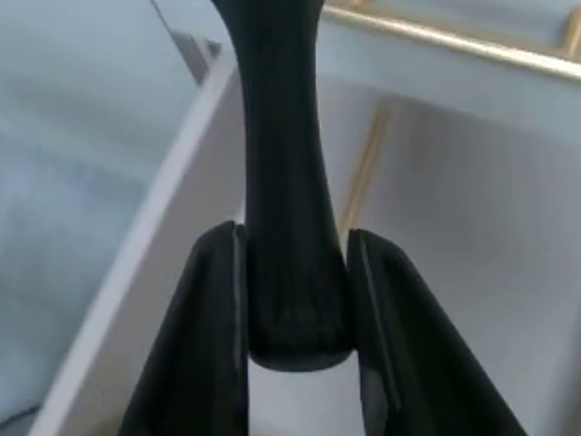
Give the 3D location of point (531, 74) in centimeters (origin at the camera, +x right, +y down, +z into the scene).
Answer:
(12.1, -7.2, 33.3)

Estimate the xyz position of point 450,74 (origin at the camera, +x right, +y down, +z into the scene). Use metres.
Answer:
(0.087, -0.078, 0.360)

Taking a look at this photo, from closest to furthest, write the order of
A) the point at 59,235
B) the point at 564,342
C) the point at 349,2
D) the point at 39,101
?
the point at 349,2 < the point at 564,342 < the point at 39,101 < the point at 59,235

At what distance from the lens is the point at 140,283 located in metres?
0.439

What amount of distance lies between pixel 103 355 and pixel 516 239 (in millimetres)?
354

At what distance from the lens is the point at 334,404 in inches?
20.96

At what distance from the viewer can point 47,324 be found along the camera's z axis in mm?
1021

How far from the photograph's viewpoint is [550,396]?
0.511 meters

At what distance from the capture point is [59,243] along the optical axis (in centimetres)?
107.0

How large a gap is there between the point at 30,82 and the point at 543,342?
21.77 inches

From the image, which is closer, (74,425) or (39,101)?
(74,425)

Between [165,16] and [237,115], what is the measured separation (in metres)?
0.096

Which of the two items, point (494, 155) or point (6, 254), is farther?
point (6, 254)

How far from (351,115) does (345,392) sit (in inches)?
10.07

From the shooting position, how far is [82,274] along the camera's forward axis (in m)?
1.043

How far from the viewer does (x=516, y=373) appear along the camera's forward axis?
52.0 centimetres

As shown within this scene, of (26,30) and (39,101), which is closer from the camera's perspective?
(26,30)

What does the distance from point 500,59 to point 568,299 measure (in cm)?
29.5

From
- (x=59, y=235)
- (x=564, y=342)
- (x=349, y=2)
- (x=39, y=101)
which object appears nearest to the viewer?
(x=349, y=2)

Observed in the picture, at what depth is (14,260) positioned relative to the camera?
107.3cm

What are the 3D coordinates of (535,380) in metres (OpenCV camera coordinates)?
(0.198, 0.133, 0.517)

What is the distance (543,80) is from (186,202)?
9.74 inches

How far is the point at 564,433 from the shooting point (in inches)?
19.68
